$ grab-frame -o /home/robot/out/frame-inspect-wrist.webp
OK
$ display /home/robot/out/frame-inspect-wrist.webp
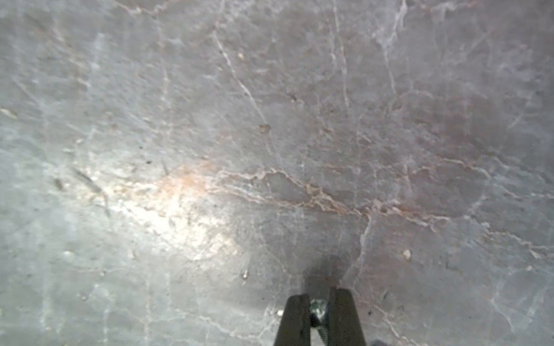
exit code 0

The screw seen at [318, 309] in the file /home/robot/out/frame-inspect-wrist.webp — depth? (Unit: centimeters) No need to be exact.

10 centimetres

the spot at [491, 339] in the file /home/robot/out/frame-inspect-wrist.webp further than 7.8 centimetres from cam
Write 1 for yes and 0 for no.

1

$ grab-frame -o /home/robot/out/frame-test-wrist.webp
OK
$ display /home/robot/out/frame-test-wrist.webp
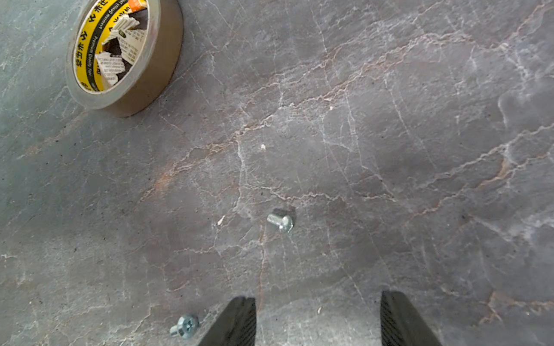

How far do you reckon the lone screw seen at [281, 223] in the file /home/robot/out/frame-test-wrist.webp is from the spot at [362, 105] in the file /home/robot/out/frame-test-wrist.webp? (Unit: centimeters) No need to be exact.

7 centimetres

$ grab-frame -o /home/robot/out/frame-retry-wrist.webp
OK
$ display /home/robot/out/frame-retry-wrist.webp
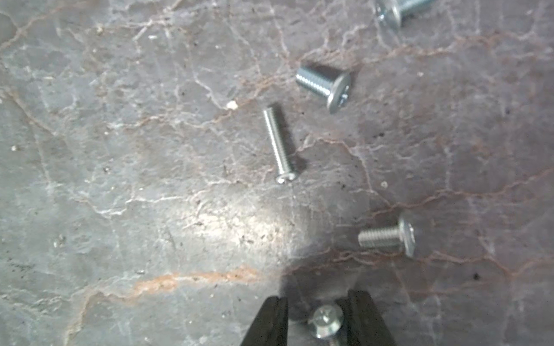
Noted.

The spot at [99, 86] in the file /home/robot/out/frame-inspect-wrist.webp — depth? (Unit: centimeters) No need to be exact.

9 centimetres

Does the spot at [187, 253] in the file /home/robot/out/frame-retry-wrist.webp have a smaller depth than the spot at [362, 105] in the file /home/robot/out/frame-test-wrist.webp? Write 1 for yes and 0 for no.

1

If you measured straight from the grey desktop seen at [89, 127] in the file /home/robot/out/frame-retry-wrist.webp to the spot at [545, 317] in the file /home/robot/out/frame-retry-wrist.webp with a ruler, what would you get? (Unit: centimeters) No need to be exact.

16 centimetres

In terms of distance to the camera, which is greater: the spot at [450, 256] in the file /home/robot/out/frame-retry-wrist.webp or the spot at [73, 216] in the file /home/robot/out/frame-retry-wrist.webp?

The spot at [73, 216] in the file /home/robot/out/frame-retry-wrist.webp

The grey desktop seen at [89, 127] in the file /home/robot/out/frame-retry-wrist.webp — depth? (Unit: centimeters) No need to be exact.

12 centimetres

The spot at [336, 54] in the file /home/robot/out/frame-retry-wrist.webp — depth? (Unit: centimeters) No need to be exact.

8 centimetres

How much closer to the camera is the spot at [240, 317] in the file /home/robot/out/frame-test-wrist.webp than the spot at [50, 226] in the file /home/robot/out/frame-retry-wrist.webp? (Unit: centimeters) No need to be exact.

3 centimetres

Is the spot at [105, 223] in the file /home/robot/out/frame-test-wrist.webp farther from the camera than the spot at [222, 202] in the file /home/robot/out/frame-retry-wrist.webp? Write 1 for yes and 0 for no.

1

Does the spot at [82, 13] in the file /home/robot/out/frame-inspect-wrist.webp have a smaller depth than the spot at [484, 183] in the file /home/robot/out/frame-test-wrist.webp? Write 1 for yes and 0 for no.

1

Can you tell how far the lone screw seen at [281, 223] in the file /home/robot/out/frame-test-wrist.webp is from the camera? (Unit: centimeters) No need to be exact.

15 centimetres

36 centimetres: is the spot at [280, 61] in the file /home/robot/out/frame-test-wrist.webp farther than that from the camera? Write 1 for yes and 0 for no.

0

